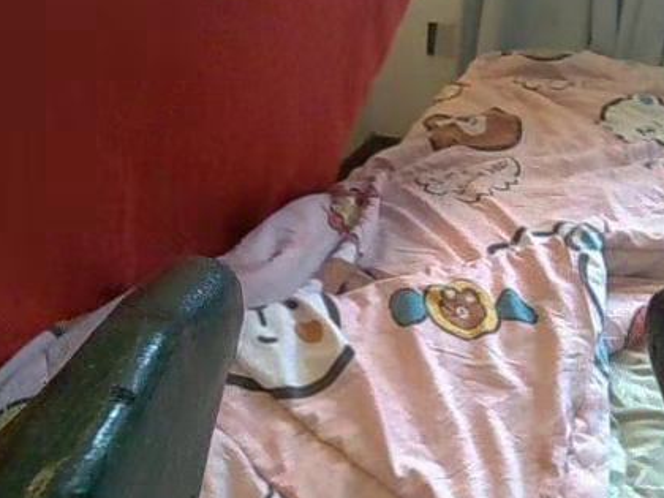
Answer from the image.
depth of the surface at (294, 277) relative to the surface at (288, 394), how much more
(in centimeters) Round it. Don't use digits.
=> Thirteen centimetres
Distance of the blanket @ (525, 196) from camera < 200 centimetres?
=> Yes
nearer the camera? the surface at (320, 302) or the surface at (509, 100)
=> The surface at (320, 302)
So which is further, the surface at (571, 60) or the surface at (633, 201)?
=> The surface at (571, 60)
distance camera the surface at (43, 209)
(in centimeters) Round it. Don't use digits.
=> Forty-six centimetres
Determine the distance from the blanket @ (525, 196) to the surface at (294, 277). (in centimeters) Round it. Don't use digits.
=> Thirty-eight centimetres
